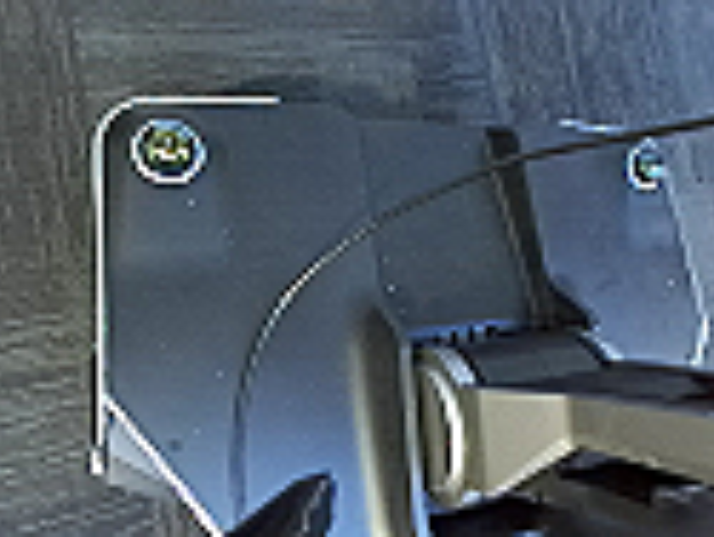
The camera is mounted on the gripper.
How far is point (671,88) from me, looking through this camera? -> 105.4 cm.
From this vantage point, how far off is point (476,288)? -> 52.9 cm.
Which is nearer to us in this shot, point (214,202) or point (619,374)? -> Point (619,374).
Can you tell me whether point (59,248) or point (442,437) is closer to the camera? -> Point (442,437).
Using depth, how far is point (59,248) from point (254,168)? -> 33.0 cm.
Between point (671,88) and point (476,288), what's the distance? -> 85.9 cm.
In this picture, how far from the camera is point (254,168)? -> 45.7 cm.
